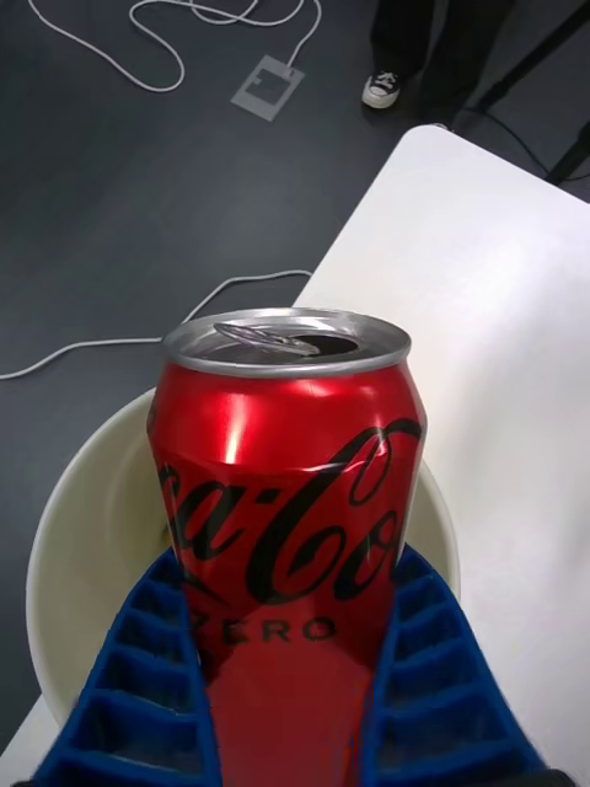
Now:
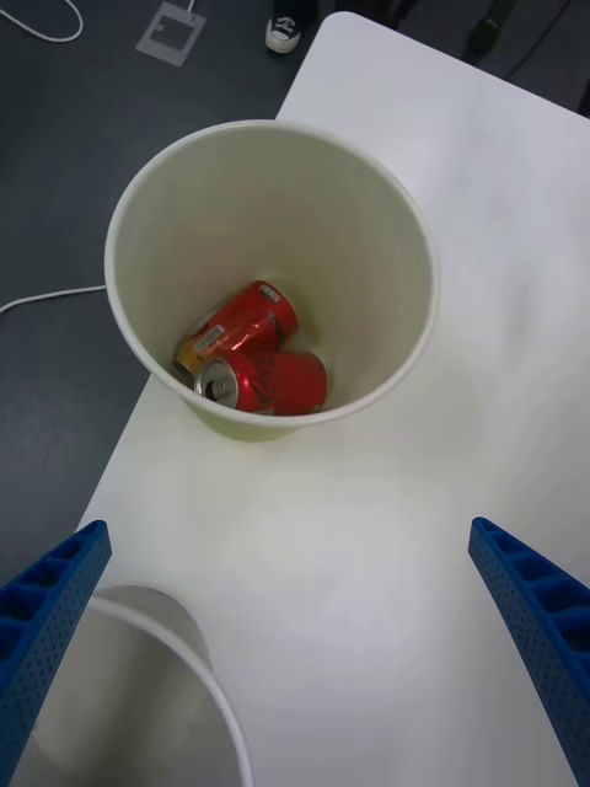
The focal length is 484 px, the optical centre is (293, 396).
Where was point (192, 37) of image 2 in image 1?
[287, 92]
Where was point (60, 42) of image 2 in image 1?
[158, 91]
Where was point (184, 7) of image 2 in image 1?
[285, 62]
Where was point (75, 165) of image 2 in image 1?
[154, 213]
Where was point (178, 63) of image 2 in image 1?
[270, 117]
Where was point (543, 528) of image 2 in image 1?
out of view
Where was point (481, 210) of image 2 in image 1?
[560, 370]
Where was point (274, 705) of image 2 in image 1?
out of view
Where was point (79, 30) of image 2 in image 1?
[179, 79]
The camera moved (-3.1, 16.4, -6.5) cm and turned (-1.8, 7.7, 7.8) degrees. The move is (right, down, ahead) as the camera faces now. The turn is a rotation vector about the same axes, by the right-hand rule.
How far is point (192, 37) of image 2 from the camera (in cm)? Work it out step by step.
Same point in image 1: (287, 92)
Lens distortion: small
With the camera's turn undone = (287, 92) rotated by (1.8, -7.7, -7.8) degrees = (177, 73)
Parallax in y = 73 - 37 = 36 px
Pixels from centre = 73 - 396 = -323 px
Depth = (focal length * move down - pixels from centre * move ahead) / parallax = (484 * 16.4 - (-323) * (-6.5)) / 36 = (7937.6 - 2099.5) / 36 = 5838.1 / 36 = 162.2 cm
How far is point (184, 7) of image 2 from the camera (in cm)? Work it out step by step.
Same point in image 1: (285, 62)
Lens distortion: small
With the camera's turn undone = (285, 62) rotated by (1.8, -7.7, -7.8) degrees = (170, 42)
Parallax in y = 42 - 7 = 35 px
Pixels from centre = 42 - 396 = -354 px
Depth = (focal length * move down - pixels from centre * move ahead) / parallax = (484 * 16.4 - (-354) * (-6.5)) / 35 = (7937.6 - 2301) / 35 = 5636.6 / 35 = 161.0 cm
